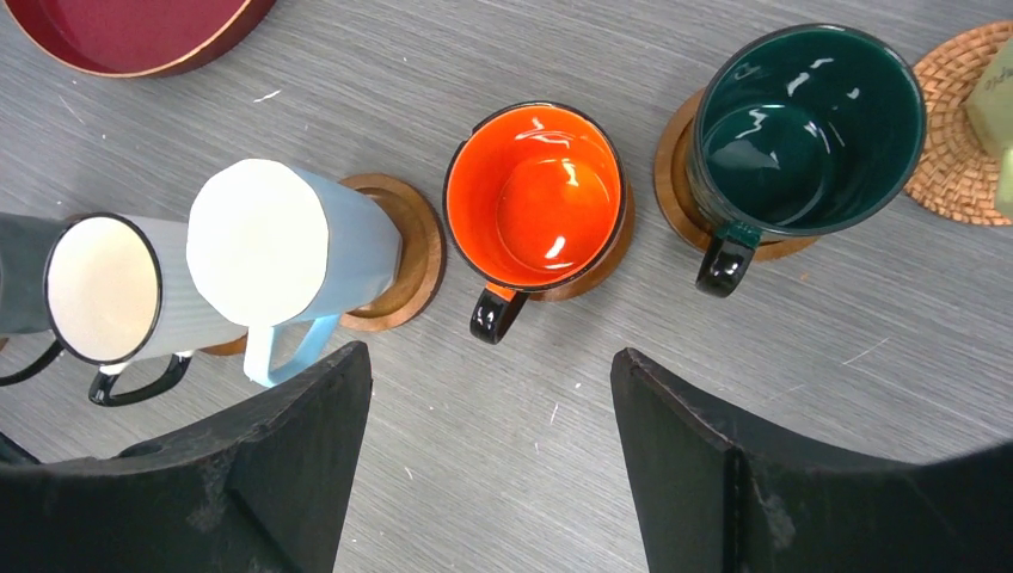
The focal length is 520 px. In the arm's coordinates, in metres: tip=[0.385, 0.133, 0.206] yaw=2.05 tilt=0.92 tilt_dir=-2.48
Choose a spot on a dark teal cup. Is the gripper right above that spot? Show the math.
Dark teal cup: at (806, 142)
Where the gripper would land: (560, 326)
Error right in the image: about 0.138 m
Error up in the image: about 0.104 m
Image right, in the arm's axes = (cos(yaw), sin(yaw)) = (cos(2.05), sin(2.05)) = (-0.461, 0.887)
Image up, in the arm's axes = (-sin(yaw), cos(yaw)) = (-0.887, -0.461)
Move = error right * image right + error up * image up = 0.138 * (-0.461, 0.887) + 0.104 * (-0.887, -0.461) = (-0.156, 0.074) m
Target = tip + move = (0.385, 0.133) + (-0.156, 0.074) = (0.229, 0.207) m
Length of the move = sqrt((-0.156)^2 + 0.074^2) = 0.173 m
Lined up (within 0.02 m)? 0.173 >= 0.02, so no
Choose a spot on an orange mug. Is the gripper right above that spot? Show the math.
Orange mug: at (536, 202)
Where the gripper would land: (560, 326)
Error right in the image: about -0.013 m
Error up in the image: about 0.079 m
Image right, in the arm's axes = (cos(yaw), sin(yaw)) = (cos(2.05), sin(2.05)) = (-0.461, 0.887)
Image up, in the arm's axes = (-sin(yaw), cos(yaw)) = (-0.887, -0.461)
Move = error right * image right + error up * image up = -0.013 * (-0.461, 0.887) + 0.079 * (-0.887, -0.461) = (-0.064, -0.048) m
Target = tip + move = (0.385, 0.133) + (-0.064, -0.048) = (0.321, 0.085) m
Length of the move = sqrt((-0.064)^2 + (-0.048)^2) = 0.080 m
Lined up (within 0.02 m)? 0.080 >= 0.02, so no
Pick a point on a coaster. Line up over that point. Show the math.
Coaster: at (955, 179)
Where the gripper would land: (560, 326)
Error right in the image: about 0.216 m
Error up in the image: about 0.083 m
Image right, in the arm's axes = (cos(yaw), sin(yaw)) = (cos(2.05), sin(2.05)) = (-0.461, 0.887)
Image up, in the arm's axes = (-sin(yaw), cos(yaw)) = (-0.887, -0.461)
Move = error right * image right + error up * image up = 0.216 * (-0.461, 0.887) + 0.083 * (-0.887, -0.461) = (-0.173, 0.153) m
Target = tip + move = (0.385, 0.133) + (-0.173, 0.153) = (0.212, 0.286) m
Length of the move = sqrt((-0.173)^2 + 0.153^2) = 0.231 m
Lined up already (within 0.02 m)? 0.231 >= 0.02, so no
